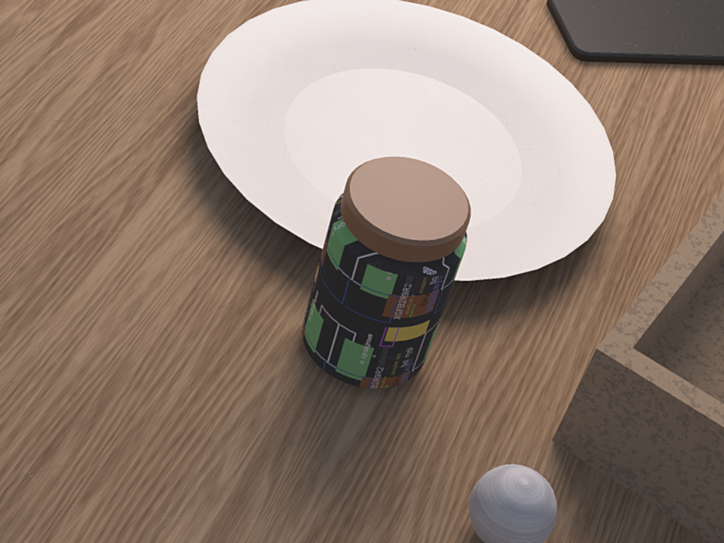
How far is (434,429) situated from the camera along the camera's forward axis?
0.763 meters

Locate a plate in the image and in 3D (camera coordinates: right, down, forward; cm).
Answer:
[412,101], at (3.3, -11.1, 94.8)

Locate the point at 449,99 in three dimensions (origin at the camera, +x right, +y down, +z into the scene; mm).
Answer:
(57, -113, 957)

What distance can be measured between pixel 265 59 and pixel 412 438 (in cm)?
29.7

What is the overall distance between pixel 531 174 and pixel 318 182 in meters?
0.140

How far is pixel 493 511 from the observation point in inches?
27.23

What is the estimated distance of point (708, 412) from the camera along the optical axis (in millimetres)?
708

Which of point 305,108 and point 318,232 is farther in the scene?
point 305,108

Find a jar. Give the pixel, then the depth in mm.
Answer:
(385,271), 705 mm

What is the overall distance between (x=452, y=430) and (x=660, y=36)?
42.1cm

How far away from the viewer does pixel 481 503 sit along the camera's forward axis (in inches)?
27.44

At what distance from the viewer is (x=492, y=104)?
3.153ft

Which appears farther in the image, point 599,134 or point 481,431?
point 599,134

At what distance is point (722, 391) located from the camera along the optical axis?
2.698 feet

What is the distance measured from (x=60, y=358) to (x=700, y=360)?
36.1 centimetres

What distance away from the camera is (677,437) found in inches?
28.48

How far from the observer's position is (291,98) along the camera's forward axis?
923 mm

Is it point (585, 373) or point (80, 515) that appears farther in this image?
point (585, 373)

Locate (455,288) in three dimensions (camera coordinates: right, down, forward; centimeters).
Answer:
(5.4, 1.0, 84.0)
